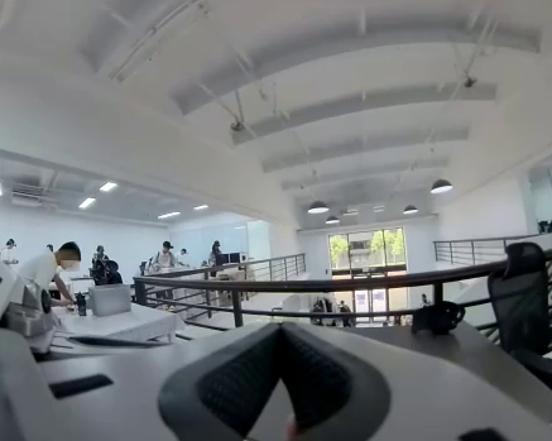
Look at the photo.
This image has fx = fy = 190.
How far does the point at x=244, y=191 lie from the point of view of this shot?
That's 463.1 cm.
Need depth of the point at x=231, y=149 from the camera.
Estimated at 413.9 cm.
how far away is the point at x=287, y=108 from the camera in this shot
337.9 cm, roughly.
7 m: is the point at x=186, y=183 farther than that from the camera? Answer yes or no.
no
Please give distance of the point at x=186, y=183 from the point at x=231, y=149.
About 160.0 cm.
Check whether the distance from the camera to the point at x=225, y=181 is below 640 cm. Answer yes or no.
yes
